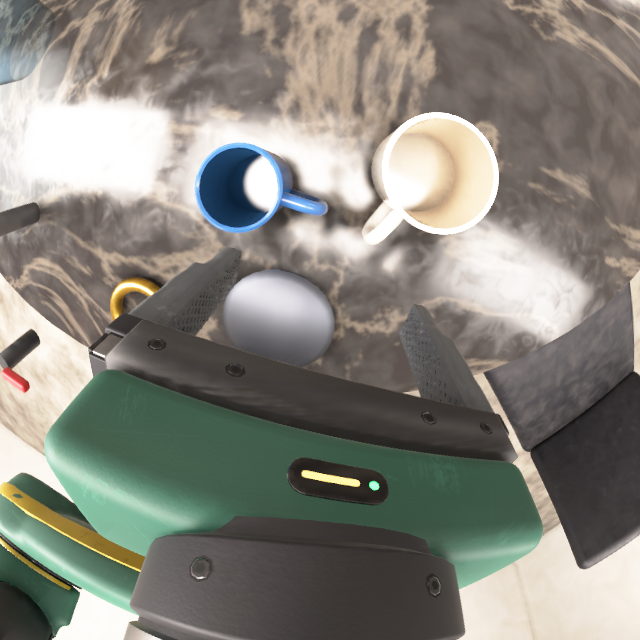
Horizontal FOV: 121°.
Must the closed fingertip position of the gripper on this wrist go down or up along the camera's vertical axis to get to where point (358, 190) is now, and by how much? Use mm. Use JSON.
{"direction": "up", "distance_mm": 108}

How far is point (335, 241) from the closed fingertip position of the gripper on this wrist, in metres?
0.128

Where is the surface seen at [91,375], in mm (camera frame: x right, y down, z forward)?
(-1358, 330, 1420)

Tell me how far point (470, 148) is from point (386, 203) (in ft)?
0.299

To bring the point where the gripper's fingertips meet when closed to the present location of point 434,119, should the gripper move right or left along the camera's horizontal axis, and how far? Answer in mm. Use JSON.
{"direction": "right", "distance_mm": 78}

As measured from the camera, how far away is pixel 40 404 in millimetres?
1662

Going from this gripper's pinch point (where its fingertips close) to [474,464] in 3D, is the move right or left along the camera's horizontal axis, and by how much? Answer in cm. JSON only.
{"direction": "right", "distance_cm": 3.4}

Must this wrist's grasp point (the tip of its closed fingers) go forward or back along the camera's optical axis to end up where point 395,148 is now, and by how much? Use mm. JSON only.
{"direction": "forward", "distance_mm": 59}

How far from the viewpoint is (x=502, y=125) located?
224 millimetres

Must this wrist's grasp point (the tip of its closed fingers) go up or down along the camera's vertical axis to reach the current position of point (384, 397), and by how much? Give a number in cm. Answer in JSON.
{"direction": "down", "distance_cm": 3.6}

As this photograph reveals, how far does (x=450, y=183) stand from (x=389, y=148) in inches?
4.44

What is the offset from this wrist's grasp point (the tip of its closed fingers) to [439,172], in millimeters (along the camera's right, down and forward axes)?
(112, -125, 66)

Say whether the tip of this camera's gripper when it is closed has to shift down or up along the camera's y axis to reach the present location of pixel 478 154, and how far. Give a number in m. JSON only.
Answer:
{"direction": "up", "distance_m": 0.112}

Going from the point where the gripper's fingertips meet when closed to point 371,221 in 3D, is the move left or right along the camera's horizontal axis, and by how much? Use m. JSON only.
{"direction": "right", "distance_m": 0.043}

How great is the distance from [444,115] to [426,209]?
0.113 meters

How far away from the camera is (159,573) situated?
2.8 cm

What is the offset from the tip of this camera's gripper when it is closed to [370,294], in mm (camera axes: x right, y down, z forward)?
(51, -11, 136)

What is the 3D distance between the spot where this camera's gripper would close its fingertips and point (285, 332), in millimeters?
155

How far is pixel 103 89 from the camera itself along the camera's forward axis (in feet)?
0.692

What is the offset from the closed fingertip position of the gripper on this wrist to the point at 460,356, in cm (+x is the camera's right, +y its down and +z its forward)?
(6.6, 3.4, -4.9)
